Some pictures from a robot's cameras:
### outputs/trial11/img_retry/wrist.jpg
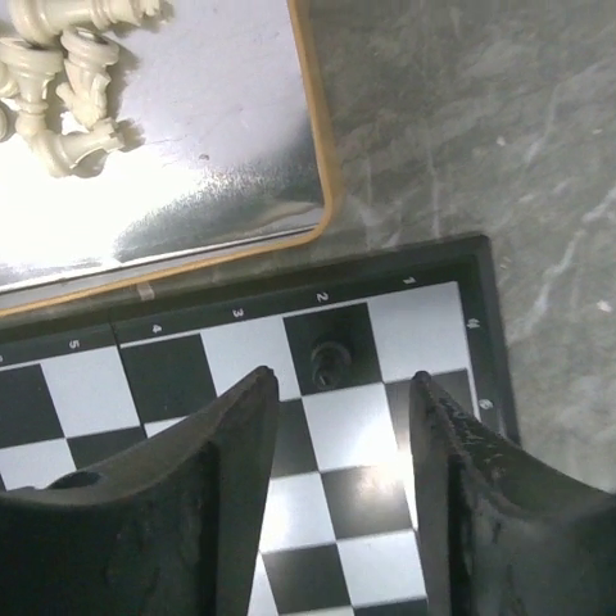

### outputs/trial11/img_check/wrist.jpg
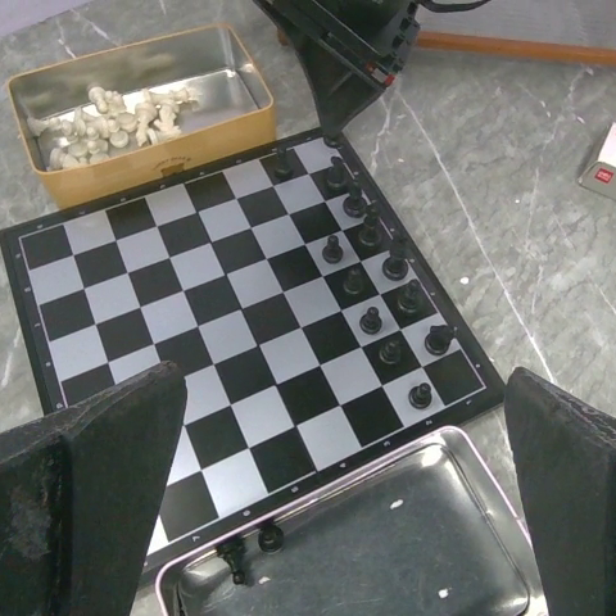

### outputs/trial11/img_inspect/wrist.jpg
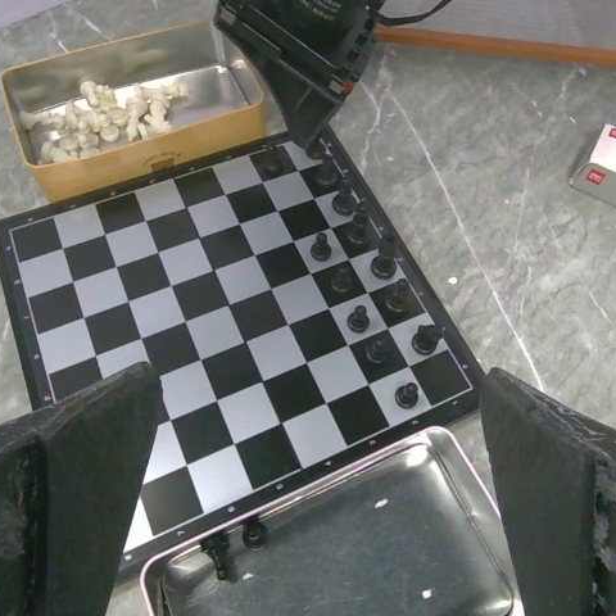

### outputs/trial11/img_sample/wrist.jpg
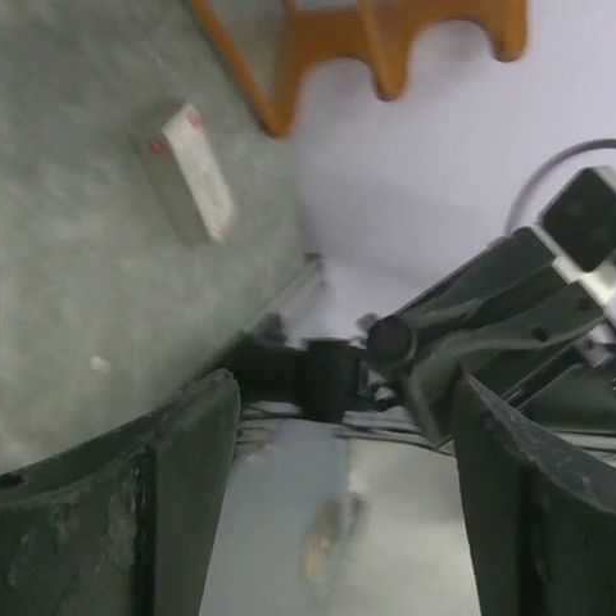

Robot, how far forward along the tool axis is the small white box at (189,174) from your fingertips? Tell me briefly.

30.1 centimeters forward.

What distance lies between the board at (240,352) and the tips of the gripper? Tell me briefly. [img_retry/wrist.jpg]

7.1 centimeters in a straight line.

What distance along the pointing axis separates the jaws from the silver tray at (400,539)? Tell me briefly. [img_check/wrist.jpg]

2.7 centimeters.

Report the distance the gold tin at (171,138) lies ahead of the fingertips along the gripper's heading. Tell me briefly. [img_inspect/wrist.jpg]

About 29.5 centimeters.

